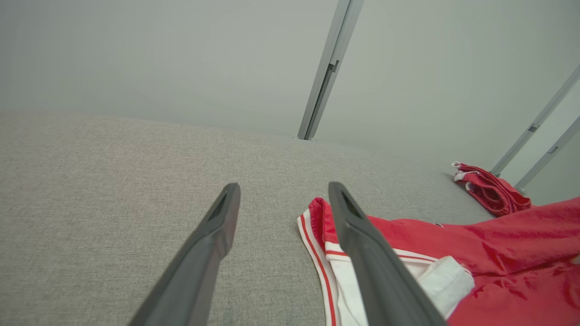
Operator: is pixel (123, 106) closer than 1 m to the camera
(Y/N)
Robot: Y
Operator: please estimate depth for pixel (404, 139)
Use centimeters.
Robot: 88.4 cm
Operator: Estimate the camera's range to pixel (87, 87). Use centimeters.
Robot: 55.4 cm
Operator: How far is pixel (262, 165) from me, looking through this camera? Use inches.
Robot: 13.0 in
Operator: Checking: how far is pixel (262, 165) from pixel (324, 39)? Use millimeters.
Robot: 480 mm
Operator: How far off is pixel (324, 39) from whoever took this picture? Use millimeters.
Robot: 613 mm
